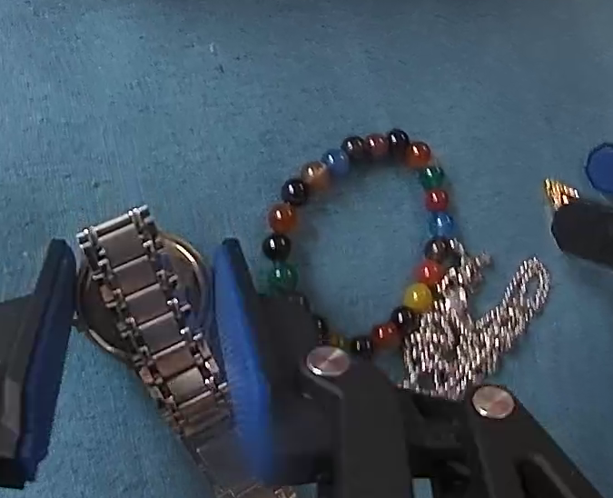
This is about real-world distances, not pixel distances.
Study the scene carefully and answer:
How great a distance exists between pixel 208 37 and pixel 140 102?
0.103 feet

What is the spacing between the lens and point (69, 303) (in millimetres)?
100

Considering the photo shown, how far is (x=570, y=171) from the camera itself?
0.205m

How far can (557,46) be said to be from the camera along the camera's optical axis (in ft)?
0.733

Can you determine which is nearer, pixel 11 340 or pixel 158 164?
pixel 11 340

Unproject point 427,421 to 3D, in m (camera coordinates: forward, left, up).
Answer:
(0.083, -0.020, -0.027)

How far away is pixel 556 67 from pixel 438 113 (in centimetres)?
8.1

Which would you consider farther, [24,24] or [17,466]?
[24,24]

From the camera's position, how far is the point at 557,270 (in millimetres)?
190

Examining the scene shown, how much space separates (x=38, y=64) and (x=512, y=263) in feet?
0.527

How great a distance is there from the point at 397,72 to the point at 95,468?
148 millimetres

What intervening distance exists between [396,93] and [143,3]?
86mm

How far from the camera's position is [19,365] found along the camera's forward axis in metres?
0.073

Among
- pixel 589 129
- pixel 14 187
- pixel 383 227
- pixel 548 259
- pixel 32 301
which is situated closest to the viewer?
pixel 32 301

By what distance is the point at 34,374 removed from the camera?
74 mm

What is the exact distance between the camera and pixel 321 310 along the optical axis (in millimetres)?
151

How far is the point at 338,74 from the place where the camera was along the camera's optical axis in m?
0.170

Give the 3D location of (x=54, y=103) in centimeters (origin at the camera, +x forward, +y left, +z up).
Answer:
(13.2, 6.6, 3.8)

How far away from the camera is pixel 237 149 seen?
15.0 centimetres

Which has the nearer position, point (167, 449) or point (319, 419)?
point (319, 419)

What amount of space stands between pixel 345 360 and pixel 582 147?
175 mm

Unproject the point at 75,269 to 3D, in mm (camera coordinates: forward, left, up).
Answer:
(111, 48, -5)

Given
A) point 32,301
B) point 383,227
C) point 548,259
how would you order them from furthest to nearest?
point 548,259 → point 383,227 → point 32,301
